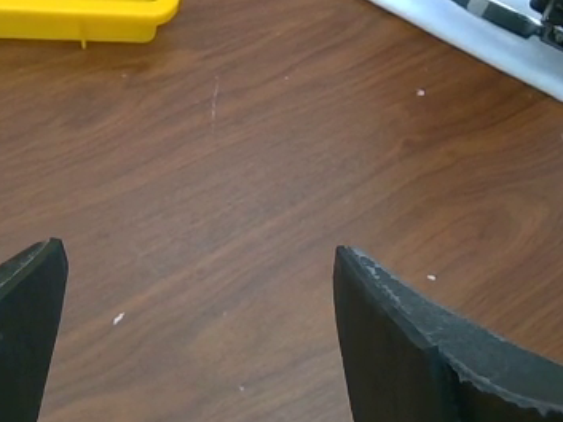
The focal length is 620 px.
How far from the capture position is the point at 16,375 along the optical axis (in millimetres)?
114

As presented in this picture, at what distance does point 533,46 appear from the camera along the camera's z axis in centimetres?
50.9

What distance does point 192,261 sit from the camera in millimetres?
410

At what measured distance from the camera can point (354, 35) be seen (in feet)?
1.573

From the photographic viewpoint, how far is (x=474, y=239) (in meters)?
0.460

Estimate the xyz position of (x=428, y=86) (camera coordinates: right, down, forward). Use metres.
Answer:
(0.112, -0.096, 0.482)

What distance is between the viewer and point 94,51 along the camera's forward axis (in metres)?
0.429

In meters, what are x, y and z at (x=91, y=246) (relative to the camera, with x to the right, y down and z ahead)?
(-0.123, 0.023, 0.398)

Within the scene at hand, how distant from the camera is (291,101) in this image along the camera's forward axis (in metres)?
0.454

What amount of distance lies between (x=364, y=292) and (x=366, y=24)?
401mm

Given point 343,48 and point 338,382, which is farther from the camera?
point 343,48

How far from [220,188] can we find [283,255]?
0.203 feet

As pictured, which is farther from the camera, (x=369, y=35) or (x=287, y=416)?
(x=369, y=35)

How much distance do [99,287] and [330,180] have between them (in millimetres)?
174

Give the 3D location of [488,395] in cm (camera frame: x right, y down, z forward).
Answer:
(2.2, 2.0, 7.0)

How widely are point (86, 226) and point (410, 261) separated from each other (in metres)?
0.222

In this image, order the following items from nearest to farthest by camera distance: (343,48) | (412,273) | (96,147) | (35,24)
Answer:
(35,24), (96,147), (412,273), (343,48)

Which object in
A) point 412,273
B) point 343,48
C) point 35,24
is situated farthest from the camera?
point 343,48

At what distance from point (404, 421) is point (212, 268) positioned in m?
0.322

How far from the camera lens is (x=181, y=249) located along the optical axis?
41.0 centimetres

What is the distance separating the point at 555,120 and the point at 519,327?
168mm

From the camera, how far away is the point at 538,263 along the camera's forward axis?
46.7 cm

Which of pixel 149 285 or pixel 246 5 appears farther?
pixel 246 5
